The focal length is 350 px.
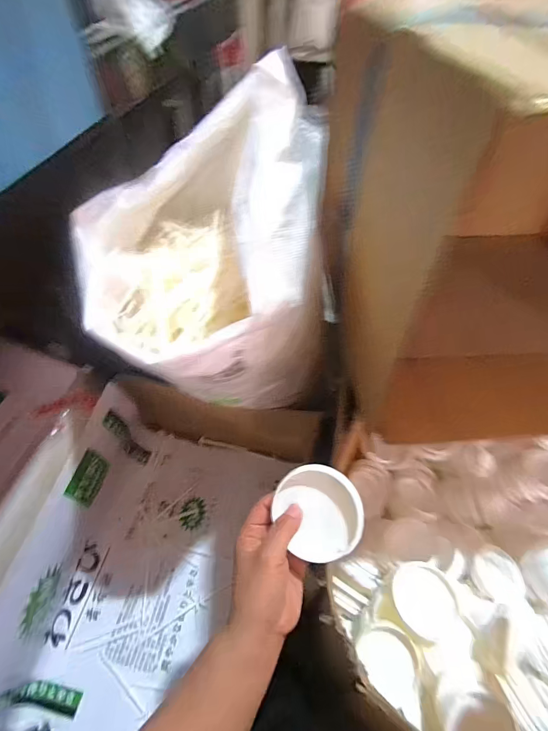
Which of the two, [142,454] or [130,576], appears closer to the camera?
[130,576]

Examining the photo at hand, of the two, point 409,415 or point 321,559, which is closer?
point 321,559

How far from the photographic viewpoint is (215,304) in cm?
44.8

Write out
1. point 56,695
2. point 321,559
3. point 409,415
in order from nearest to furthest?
point 321,559, point 56,695, point 409,415

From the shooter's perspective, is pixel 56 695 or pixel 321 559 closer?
pixel 321 559

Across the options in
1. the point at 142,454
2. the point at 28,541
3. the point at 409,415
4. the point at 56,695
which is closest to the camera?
the point at 28,541

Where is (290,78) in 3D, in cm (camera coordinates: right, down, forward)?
(2.0, -35.4, 43.3)

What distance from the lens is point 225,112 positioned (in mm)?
440

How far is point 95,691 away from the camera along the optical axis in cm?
60.3

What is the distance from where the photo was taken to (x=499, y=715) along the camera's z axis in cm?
36.7

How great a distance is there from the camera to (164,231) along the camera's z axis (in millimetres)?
511

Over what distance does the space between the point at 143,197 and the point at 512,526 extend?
749 mm

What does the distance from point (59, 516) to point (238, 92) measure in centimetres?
68.5

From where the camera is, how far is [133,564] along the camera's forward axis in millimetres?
717

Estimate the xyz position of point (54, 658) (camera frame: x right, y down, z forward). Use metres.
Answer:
(-0.387, 0.516, 0.619)

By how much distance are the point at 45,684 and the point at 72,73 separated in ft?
2.949

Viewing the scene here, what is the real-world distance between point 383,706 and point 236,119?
670 mm

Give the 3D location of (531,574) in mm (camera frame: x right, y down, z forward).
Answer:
(360, 292, 492)

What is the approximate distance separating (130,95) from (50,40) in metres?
0.336

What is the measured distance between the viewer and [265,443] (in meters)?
0.857

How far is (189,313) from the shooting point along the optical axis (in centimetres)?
45.9

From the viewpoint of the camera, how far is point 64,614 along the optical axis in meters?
0.650

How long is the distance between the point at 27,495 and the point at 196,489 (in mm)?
340
